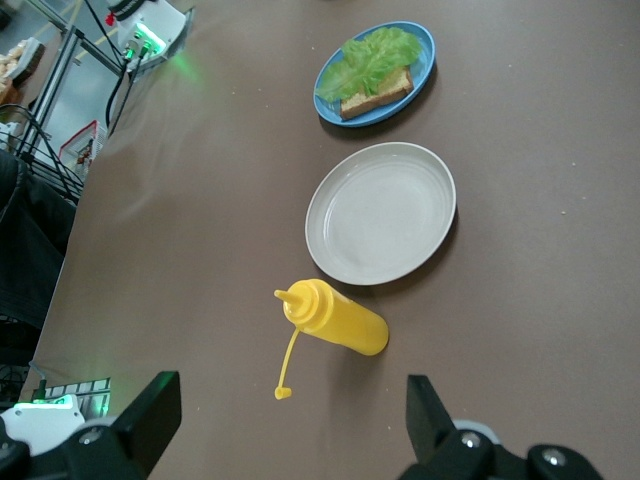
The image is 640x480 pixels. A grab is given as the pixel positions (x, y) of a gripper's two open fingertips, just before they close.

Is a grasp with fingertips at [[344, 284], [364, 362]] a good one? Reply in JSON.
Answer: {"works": false, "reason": "misses"}

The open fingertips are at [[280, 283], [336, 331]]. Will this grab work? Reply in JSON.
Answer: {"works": true}

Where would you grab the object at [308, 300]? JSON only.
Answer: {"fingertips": [[301, 269], [316, 341]]}

